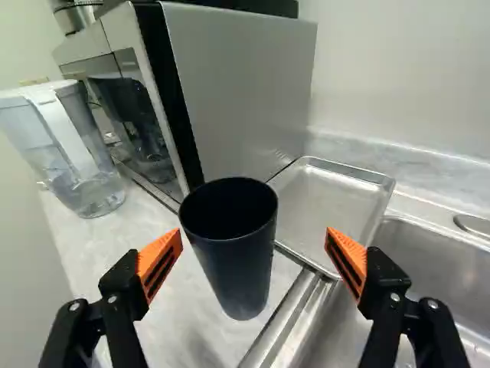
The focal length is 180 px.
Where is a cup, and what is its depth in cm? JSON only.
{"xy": [228, 216], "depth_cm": 22.5}
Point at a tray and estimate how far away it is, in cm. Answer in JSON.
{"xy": [322, 193], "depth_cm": 44.1}
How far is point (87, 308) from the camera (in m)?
0.104
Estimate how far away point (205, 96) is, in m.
0.234
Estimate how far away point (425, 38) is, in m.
0.329
